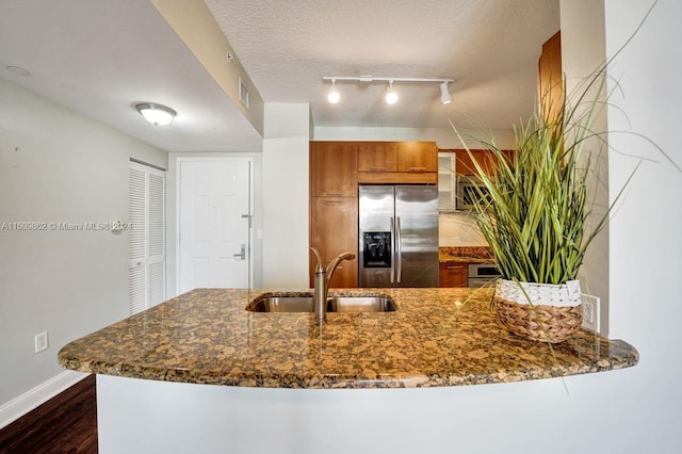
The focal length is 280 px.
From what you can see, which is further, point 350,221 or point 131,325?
point 350,221

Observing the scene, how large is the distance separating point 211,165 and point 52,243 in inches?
69.6

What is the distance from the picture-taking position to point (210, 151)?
3.49 m

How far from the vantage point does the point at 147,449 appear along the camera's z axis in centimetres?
85

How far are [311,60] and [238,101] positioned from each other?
2.17ft

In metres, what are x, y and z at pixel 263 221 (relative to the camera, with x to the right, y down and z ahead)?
(-0.81, -0.06, 2.92)

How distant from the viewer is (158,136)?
2908 millimetres

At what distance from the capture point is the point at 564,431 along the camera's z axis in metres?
0.84

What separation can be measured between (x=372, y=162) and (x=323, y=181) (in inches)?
22.9

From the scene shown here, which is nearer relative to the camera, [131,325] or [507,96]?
[131,325]

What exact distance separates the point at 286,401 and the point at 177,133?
2868 millimetres

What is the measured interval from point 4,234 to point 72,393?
49.2 inches

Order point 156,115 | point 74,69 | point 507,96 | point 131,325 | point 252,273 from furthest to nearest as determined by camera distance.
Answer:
point 252,273, point 507,96, point 156,115, point 74,69, point 131,325

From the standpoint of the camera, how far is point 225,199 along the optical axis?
3506 millimetres

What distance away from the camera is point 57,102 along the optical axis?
2096 millimetres

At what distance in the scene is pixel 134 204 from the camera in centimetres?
301

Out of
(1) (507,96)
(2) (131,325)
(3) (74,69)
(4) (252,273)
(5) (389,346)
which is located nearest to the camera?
(5) (389,346)

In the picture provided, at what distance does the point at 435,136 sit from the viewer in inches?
147

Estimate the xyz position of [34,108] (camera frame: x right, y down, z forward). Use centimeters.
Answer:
(-213, -83, 194)

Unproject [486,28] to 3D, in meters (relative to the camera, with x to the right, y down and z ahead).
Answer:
(0.97, -1.33, 1.87)

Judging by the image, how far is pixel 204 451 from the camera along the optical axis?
833mm

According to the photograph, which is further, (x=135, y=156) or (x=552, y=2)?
(x=135, y=156)

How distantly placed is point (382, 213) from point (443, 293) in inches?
65.5
